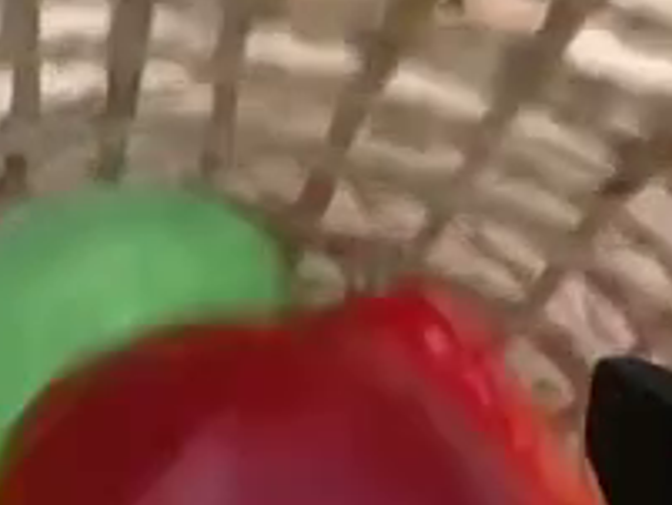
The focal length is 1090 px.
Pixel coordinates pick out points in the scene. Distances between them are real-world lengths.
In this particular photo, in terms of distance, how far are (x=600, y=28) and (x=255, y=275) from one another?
8.1cm

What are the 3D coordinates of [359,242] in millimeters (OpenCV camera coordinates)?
(4, -3, 267)

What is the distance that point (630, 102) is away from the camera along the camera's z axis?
0.20 metres

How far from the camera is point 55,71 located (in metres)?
0.23

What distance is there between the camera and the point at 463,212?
0.25 metres

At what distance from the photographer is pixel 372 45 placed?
0.21 m

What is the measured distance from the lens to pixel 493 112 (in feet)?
0.72

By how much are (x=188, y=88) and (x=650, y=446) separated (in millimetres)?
153

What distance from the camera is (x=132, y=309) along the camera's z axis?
0.20m

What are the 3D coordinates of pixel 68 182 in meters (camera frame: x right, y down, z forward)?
(-0.064, -0.017, 0.252)

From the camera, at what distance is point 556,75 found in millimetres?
201

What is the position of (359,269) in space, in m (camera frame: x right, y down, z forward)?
(0.004, 0.004, 0.272)

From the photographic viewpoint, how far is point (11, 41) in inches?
8.42

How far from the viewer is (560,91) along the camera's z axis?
8.06 inches
